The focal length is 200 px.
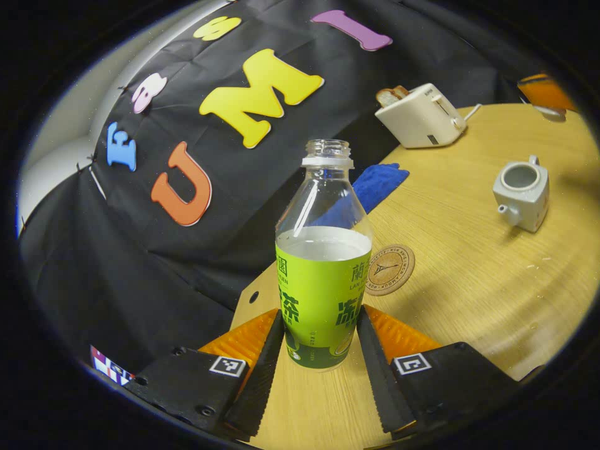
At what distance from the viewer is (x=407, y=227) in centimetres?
30.4

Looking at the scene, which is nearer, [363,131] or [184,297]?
[363,131]

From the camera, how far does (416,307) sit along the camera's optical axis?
0.18 m

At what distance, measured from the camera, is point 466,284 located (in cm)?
15.0

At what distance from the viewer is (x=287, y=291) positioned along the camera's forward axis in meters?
0.11

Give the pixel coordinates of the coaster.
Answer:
(389, 268)

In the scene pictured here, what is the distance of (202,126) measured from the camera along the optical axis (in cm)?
52.4

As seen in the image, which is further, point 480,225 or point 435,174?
point 435,174

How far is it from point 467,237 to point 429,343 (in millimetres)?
197

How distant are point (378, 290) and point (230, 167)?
1.825 feet

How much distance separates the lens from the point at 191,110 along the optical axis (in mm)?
497

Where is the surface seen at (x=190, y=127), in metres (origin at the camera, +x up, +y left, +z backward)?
(0.377, 0.387, -0.527)

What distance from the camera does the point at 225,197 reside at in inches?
23.81

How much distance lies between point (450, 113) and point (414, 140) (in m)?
0.15

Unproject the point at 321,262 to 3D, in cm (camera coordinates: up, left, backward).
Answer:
(-2.1, -1.0, -9.5)

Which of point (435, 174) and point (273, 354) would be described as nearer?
point (273, 354)

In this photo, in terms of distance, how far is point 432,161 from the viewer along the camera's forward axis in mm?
373

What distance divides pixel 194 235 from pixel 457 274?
753 mm
